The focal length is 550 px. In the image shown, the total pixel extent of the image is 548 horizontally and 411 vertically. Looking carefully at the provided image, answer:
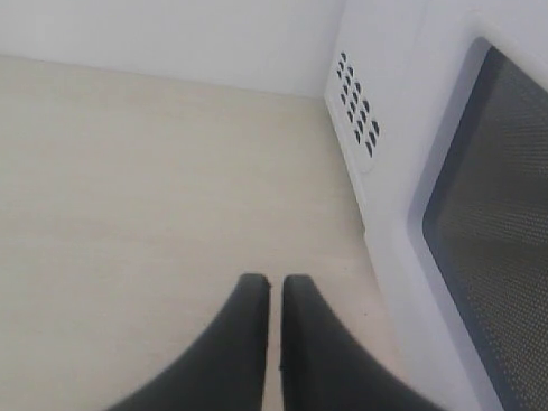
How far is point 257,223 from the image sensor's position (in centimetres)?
46.5

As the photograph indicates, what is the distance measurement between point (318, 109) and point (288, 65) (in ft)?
0.222

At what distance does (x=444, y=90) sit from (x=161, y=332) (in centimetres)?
23.2

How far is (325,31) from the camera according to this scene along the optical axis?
0.623m

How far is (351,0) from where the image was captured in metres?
0.570

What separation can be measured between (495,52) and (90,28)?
47.9cm

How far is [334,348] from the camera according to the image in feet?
0.280

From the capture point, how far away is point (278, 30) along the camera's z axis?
0.622 meters

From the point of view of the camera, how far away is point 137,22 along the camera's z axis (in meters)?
0.617

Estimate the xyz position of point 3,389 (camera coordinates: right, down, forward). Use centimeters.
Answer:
(-14.9, 10.1, 31.4)

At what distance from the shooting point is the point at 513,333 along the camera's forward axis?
271 millimetres

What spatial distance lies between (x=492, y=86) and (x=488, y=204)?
0.064 meters

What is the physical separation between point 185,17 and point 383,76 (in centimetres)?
27.4

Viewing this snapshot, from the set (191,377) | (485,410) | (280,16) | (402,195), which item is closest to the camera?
(191,377)

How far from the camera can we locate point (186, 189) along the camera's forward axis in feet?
1.621

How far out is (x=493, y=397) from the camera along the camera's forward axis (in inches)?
11.08

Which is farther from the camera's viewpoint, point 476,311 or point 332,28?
point 332,28

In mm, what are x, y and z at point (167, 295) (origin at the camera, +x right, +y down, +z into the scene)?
(-74, 62, 387)

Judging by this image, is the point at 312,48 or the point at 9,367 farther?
the point at 312,48

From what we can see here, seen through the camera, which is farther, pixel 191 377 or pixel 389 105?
pixel 389 105

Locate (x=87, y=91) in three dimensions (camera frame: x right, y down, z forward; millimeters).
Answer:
(-213, -131, 636)

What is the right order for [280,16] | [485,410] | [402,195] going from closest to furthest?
[485,410] < [402,195] < [280,16]

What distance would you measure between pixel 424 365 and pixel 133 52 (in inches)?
18.98
